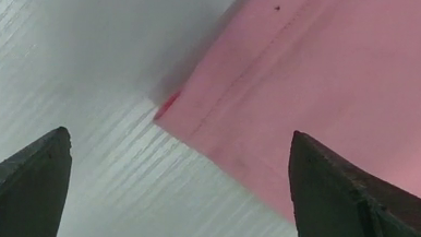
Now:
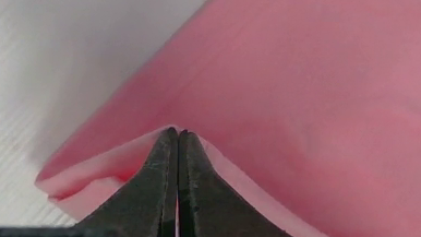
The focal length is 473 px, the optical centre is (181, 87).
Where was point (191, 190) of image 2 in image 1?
on the gripper
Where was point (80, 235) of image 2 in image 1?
on the gripper
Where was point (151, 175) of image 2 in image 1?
on the gripper
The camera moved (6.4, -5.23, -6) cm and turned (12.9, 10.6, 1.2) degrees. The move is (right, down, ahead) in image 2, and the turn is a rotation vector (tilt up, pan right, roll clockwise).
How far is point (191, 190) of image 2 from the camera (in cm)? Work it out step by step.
Same point in image 1: it moves with the camera, so can't triangulate
Estimated depth ≈ 9.6 cm
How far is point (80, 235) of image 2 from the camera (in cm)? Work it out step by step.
Same point in image 1: it moves with the camera, so can't triangulate
Estimated depth ≈ 3.4 cm
